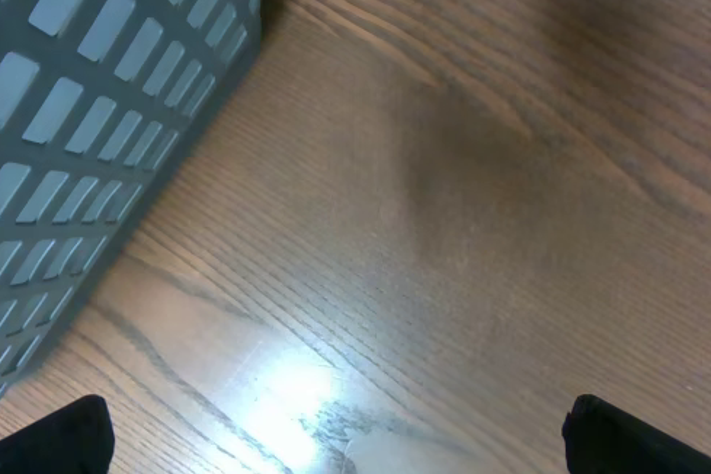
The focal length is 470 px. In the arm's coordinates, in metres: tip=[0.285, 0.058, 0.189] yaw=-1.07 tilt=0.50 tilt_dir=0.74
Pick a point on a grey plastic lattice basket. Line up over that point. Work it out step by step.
Grey plastic lattice basket: at (44, 95)
Going straight down, the gripper lands at: (372, 321)
Offset right in the picture ≈ -0.108 m
Offset up in the picture ≈ 0.090 m
Picture right, in the arm's axes = (cos(yaw), sin(yaw)) = (cos(-1.07), sin(-1.07)) = (0.480, -0.877)
Picture up, in the arm's axes = (-sin(yaw), cos(yaw)) = (0.877, 0.480)
Move = offset right * picture right + offset up * picture up = -0.108 * (0.480, -0.877) + 0.090 * (0.877, 0.480) = (0.027, 0.138) m
New position = tip + move = (0.285, 0.058) + (0.027, 0.138) = (0.312, 0.196) m
Distance to move = sqrt(0.027^2 + 0.138^2) = 0.141 m
Lined up before moving (within 0.02 m)? 0.141 >= 0.02, so no
